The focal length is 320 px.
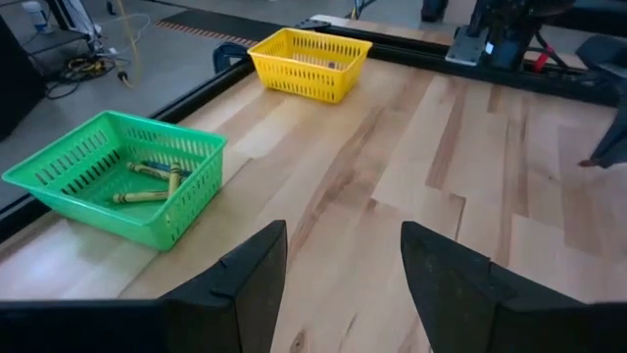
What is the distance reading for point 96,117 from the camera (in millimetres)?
320

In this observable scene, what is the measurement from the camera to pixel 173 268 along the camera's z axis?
0.864 ft

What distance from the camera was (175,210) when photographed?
0.848 feet

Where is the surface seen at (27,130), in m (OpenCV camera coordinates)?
(-1.692, -0.285, 1.841)

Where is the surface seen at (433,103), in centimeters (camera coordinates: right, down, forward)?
(16.7, -10.8, 45.1)

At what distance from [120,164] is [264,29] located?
2967 mm

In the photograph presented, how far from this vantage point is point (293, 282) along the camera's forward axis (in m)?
0.254

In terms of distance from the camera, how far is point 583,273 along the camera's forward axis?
259 millimetres

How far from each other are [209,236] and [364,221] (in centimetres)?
14.4

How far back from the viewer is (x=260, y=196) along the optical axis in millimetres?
323

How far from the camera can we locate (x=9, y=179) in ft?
0.842

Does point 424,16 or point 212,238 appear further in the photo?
point 424,16

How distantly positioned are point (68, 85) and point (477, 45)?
8.763 feet

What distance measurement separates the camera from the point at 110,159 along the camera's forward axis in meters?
0.338

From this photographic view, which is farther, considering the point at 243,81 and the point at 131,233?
the point at 243,81

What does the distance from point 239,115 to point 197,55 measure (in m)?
2.485

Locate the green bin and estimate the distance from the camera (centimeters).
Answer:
(118,186), 32.7 centimeters

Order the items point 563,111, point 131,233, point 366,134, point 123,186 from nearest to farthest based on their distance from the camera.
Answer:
point 131,233, point 123,186, point 366,134, point 563,111
